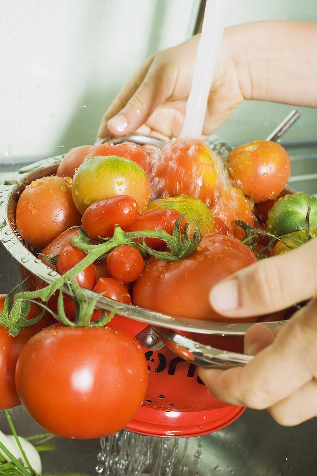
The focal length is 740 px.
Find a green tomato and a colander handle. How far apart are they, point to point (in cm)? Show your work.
Green tomato: pixel (109, 181), depth ≈ 46.6 cm
Colander handle: pixel (190, 348), depth ≈ 37.7 cm
Difference across the image ≈ 10.3 cm
Depth difference = 46.6 − 37.7 = 8.9 cm
Distance = √(difference across the image² + depth difference²) = √(10.3² + 8.9²) = 13.6 cm
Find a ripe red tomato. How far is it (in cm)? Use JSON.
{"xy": [81, 380], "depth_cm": 36.2}
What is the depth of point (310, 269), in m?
0.316
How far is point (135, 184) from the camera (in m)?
0.475
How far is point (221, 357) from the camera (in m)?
0.372
